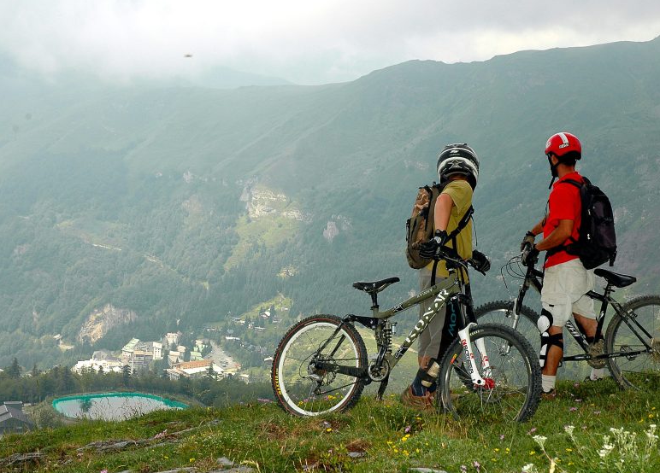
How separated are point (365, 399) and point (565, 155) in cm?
427

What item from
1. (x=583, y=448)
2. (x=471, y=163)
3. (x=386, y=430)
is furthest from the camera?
(x=471, y=163)

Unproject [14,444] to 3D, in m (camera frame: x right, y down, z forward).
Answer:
(-5.30, 3.49, 9.94)

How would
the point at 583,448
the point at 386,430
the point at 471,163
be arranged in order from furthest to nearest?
1. the point at 471,163
2. the point at 386,430
3. the point at 583,448

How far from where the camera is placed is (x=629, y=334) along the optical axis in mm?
7820

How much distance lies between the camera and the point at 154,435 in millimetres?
9289

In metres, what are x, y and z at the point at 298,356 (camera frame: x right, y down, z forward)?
(-0.42, 1.63, 8.04)

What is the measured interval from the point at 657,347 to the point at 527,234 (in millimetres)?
2207

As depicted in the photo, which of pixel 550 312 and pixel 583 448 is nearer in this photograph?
pixel 583 448

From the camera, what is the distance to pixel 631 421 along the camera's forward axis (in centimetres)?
633

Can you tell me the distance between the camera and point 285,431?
6.90 metres

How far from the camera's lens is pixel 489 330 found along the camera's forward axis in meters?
6.46

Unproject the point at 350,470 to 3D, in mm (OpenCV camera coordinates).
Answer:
(183, 2044, 5148)

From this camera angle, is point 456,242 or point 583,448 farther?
point 456,242

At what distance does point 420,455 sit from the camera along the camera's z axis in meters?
5.18

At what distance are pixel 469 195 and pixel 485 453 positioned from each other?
3.35 m

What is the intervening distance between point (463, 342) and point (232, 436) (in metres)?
2.74

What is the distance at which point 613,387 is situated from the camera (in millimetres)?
8106

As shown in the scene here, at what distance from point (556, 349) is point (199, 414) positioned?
20.4 feet

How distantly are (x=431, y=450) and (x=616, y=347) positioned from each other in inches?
153

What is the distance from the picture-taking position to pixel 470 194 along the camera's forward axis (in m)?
7.48

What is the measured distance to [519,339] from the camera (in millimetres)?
6170

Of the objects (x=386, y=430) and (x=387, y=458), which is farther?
(x=386, y=430)
